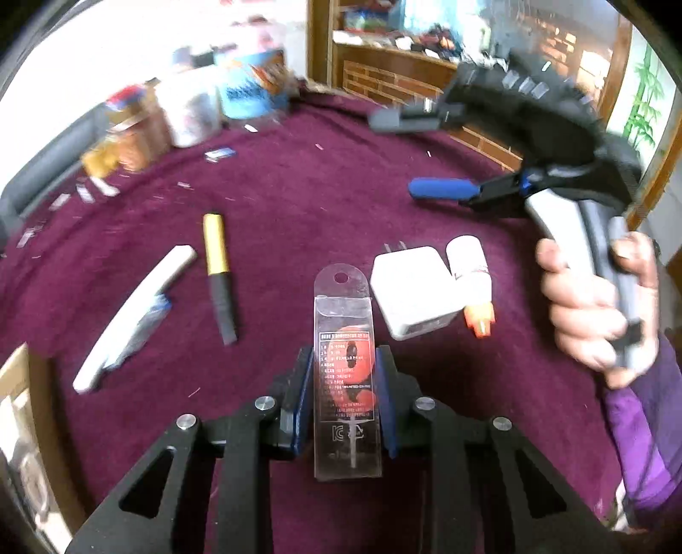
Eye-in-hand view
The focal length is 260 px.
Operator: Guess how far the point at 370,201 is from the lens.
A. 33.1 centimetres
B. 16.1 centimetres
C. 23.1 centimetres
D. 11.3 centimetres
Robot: C
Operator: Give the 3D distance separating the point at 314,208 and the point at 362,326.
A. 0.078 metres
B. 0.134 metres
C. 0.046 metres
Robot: B
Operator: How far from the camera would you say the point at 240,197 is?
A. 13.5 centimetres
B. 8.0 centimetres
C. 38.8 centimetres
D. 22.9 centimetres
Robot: D
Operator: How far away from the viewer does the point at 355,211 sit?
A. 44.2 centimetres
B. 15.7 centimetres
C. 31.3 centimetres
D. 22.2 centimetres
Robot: D
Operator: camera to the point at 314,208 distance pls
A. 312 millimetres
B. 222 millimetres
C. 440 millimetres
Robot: B
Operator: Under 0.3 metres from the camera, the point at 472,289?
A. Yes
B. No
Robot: A
